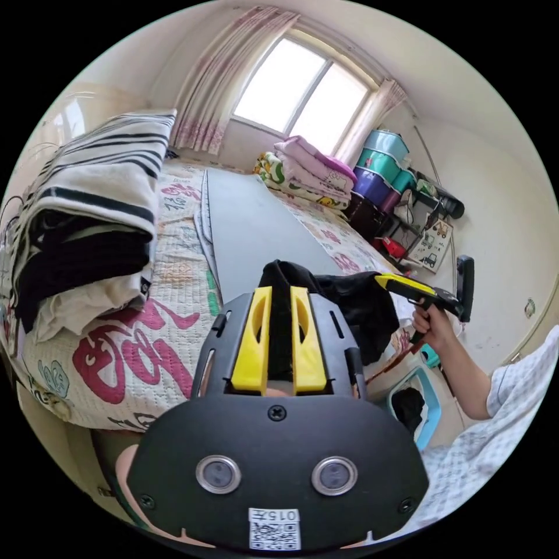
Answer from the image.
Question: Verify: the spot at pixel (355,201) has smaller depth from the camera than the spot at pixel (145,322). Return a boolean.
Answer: false

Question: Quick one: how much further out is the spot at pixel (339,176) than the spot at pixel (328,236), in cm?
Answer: 40.3 cm

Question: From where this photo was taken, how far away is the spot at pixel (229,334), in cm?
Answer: 8.1 cm

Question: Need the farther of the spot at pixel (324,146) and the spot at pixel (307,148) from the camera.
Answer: the spot at pixel (324,146)

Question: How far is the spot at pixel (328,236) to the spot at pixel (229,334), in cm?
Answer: 105.4 cm

